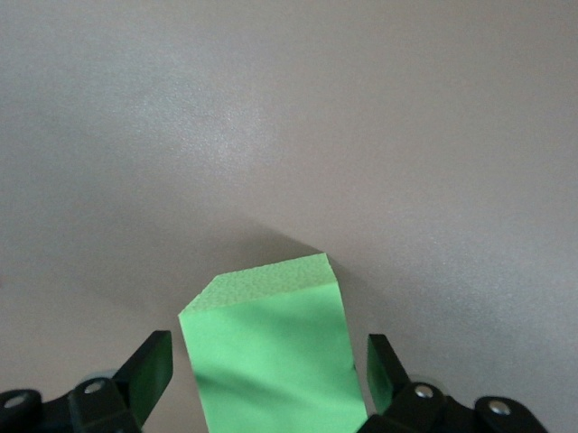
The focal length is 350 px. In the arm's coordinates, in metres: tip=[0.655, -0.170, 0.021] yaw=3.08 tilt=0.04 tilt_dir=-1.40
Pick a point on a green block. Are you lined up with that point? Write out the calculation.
Green block: pixel (271, 356)
Where the gripper would land: (269, 352)
Gap right in the image ~ 0.003 m
Gap up in the image ~ 0.014 m
Image right, in the arm's axes = (cos(yaw), sin(yaw)) = (cos(3.08), sin(3.08)) = (-0.998, 0.062)
Image up, in the arm's axes = (-sin(yaw), cos(yaw)) = (-0.062, -0.998)
Move = gap right * image right + gap up * image up = 0.003 * (-0.998, 0.062) + 0.014 * (-0.062, -0.998) = (-0.004, -0.014) m
Goal = tip + move = (0.655, -0.170) + (-0.004, -0.014) = (0.651, -0.184) m
Distance to move = sqrt((-0.004)**2 + (-0.014)**2) = 0.015 m
Lined up (within 0.02 m)? 0.015 < 0.02, so yes
